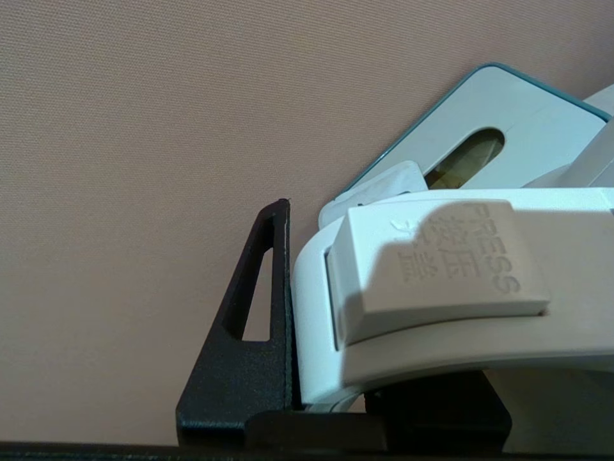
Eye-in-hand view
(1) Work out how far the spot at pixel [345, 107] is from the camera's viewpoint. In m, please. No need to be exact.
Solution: About 0.32 metres.
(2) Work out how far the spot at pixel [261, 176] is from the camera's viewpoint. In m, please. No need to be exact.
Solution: About 0.32 metres.
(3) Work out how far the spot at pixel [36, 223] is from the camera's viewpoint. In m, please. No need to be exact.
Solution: About 0.28 metres.
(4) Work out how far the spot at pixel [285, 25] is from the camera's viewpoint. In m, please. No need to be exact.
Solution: About 0.27 metres.
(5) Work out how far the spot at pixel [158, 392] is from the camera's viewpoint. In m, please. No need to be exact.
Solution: About 0.43 metres.
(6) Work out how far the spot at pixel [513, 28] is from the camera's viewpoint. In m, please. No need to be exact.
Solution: About 0.34 metres.
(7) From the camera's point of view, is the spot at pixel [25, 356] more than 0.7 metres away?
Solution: no
